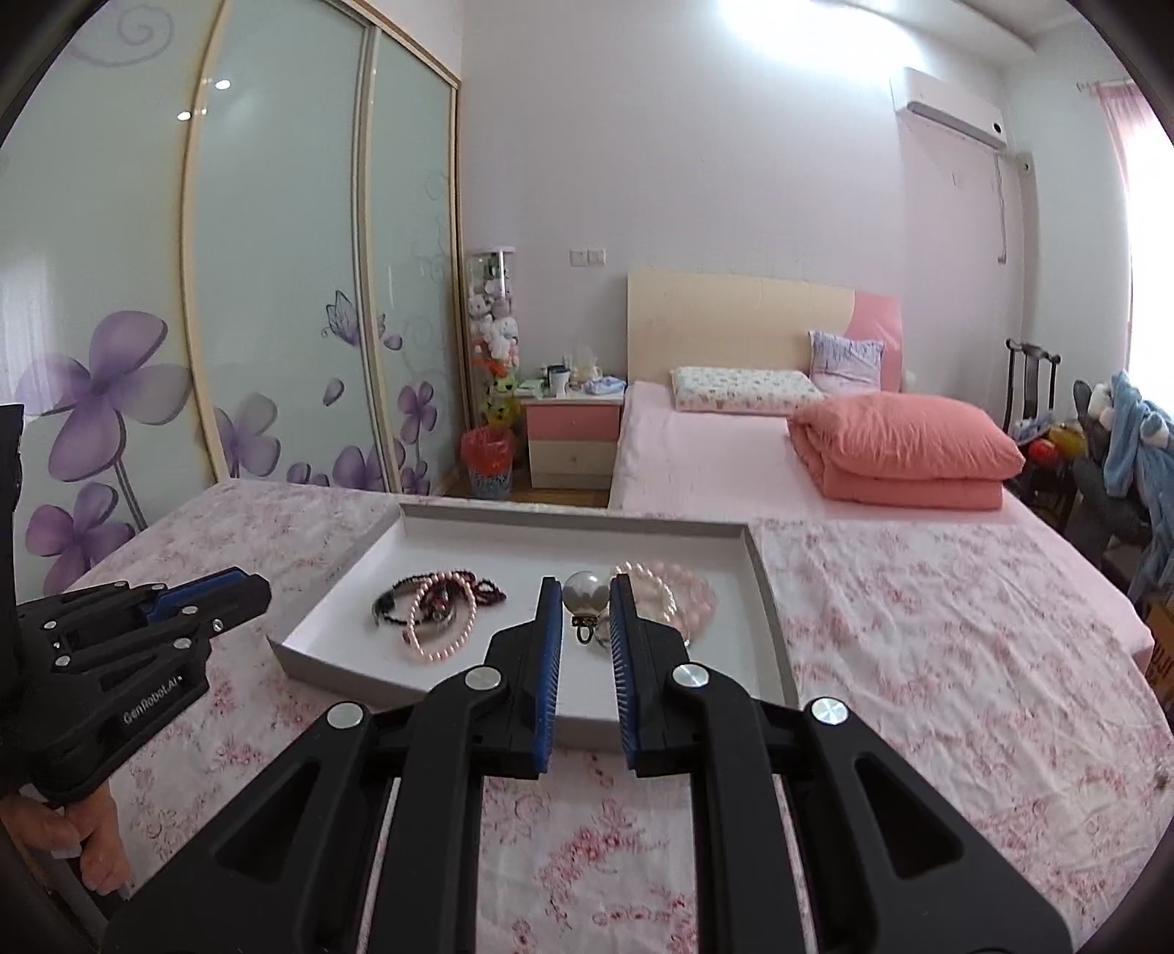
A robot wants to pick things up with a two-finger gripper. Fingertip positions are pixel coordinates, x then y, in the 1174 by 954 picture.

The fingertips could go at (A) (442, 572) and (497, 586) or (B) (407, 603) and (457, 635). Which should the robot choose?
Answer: B

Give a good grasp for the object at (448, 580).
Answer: [[400, 616], [492, 614]]

